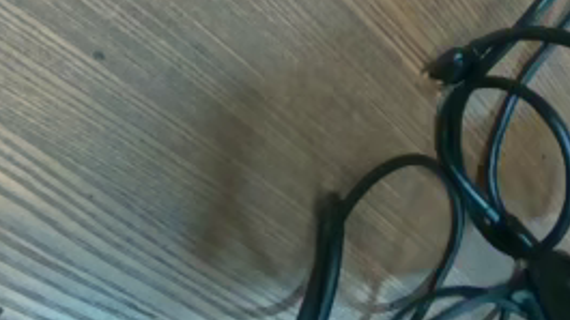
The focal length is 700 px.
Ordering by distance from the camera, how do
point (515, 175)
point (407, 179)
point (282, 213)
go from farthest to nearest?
point (515, 175), point (407, 179), point (282, 213)

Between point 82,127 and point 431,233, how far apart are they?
0.194 metres

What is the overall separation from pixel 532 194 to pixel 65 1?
27.3cm

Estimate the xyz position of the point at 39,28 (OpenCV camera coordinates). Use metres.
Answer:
(-0.085, -0.046, 0.238)

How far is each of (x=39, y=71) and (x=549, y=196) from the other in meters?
0.287

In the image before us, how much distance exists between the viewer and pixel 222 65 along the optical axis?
27.5 cm

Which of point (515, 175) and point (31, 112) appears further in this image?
point (515, 175)

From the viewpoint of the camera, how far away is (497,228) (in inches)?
14.61

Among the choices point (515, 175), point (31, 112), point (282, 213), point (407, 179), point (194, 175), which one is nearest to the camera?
point (31, 112)

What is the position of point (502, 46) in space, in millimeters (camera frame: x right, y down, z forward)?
(102, -54, 331)

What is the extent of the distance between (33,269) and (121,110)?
0.075m

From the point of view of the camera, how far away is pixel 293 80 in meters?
0.292

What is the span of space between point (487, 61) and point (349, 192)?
9.0cm

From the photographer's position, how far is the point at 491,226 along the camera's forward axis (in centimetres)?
37.5

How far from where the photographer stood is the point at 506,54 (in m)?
0.338

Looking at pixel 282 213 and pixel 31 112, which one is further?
pixel 282 213

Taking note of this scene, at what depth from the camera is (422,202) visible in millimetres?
357

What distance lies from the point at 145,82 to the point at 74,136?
33 millimetres

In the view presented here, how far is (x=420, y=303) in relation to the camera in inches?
15.36

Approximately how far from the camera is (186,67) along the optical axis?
269 mm

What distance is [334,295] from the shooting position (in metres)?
0.358

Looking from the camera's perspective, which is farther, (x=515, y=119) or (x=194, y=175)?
(x=515, y=119)

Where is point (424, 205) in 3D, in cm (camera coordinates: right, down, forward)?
(7.1, 2.3, 35.8)
